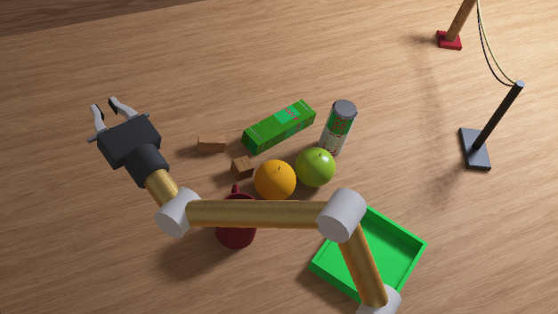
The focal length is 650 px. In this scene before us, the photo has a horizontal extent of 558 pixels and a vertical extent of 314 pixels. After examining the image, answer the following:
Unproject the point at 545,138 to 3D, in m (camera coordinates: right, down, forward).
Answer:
(0.632, -0.044, 1.564)

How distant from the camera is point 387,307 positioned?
0.989 metres

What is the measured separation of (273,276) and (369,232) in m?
0.225

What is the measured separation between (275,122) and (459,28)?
588mm

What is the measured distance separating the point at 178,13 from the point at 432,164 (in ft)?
2.306

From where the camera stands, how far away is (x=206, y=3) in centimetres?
162.9

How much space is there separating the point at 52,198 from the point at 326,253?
0.530 m

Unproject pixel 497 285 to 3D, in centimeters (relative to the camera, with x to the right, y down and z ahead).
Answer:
(43.2, 25.3, 129.1)

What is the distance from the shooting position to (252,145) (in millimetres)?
1357

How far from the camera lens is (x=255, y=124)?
1.373m

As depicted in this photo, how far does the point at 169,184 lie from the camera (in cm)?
97.4

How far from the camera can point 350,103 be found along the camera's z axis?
1325 millimetres

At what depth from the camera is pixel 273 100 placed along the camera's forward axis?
147.4 centimetres

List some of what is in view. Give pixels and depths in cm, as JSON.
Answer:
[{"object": "can", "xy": [337, 126], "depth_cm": 132.4}, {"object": "block", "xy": [242, 168], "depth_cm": 130.2}, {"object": "box", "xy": [278, 127], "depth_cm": 137.8}]

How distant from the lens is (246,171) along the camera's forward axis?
4.285 feet
